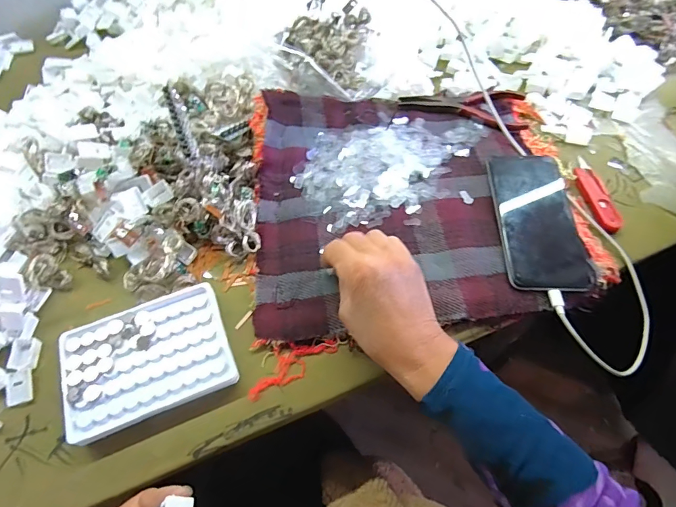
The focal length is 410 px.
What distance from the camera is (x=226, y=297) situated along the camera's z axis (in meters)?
0.396

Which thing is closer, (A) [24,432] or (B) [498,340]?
(A) [24,432]

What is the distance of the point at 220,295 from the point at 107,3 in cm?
49.2

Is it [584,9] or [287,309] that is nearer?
[287,309]

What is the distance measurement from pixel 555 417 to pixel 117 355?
3.746ft

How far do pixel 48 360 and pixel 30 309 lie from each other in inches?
1.92

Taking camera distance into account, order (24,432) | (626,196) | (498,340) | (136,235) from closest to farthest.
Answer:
(24,432)
(136,235)
(626,196)
(498,340)

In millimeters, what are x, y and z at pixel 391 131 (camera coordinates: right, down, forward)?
(61, -140, 474)

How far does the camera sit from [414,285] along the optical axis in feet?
1.049

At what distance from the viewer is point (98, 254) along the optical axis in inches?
15.81

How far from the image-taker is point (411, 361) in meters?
0.303

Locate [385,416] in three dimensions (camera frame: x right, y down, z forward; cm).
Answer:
(11.6, 39.5, 100.1)

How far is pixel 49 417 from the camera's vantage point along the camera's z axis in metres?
0.335

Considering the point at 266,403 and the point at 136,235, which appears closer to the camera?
the point at 266,403

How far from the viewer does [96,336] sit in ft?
1.139

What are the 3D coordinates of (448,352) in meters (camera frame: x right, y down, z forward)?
(0.082, 0.074, 0.306)

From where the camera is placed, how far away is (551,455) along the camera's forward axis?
28.3cm

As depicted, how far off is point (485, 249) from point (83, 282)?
391mm

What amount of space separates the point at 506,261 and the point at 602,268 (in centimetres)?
9.2

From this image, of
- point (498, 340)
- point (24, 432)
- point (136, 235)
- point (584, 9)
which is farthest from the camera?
point (498, 340)

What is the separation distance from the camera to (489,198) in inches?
16.97

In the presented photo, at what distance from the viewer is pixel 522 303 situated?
373 mm

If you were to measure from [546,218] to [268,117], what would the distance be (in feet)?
0.985
